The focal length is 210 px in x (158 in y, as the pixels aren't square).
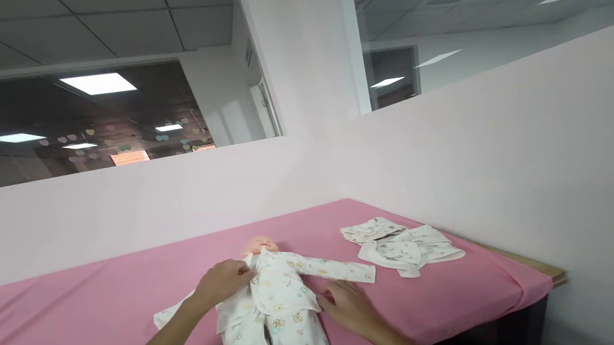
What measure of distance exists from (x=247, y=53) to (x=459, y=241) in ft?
6.96

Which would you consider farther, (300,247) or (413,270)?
(300,247)

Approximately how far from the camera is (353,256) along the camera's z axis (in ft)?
1.89

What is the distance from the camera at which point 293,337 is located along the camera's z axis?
0.27 metres

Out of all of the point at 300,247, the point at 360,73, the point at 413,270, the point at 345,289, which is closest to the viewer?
the point at 345,289

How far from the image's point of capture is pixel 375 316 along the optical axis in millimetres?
321

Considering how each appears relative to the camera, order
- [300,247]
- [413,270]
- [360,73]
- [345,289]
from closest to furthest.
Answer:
[345,289], [413,270], [300,247], [360,73]

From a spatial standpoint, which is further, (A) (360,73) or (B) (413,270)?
(A) (360,73)

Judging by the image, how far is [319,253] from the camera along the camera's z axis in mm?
610

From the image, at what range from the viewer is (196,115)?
4441 mm

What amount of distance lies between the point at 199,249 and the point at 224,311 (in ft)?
1.71

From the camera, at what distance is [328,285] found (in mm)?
395

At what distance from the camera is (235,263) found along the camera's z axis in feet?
1.19

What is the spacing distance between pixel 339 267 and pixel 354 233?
0.18 metres

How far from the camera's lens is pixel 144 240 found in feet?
3.02

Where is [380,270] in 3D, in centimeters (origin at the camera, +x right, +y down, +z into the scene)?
(17.1, 30.5, 48.8)

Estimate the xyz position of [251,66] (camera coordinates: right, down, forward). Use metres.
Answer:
(-0.476, -1.143, 1.905)

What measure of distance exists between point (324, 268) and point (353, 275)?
0.07 metres

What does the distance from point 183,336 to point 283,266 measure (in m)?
0.24

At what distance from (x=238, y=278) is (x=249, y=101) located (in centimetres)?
217.7

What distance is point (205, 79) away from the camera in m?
2.12

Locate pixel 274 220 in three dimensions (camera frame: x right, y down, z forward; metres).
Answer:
(-0.153, 0.296, 0.956)
